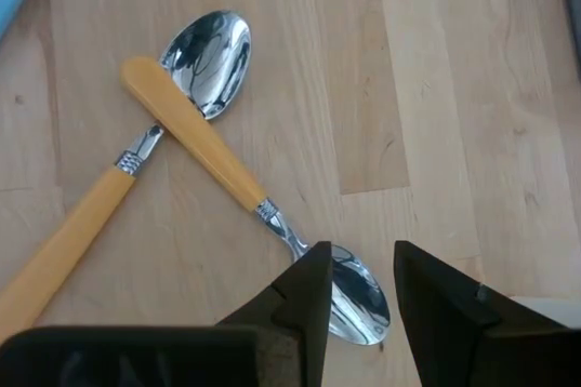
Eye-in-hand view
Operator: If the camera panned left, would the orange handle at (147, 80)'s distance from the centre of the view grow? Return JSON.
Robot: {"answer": "no"}
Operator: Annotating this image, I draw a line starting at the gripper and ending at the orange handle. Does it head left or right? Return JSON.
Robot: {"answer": "left"}
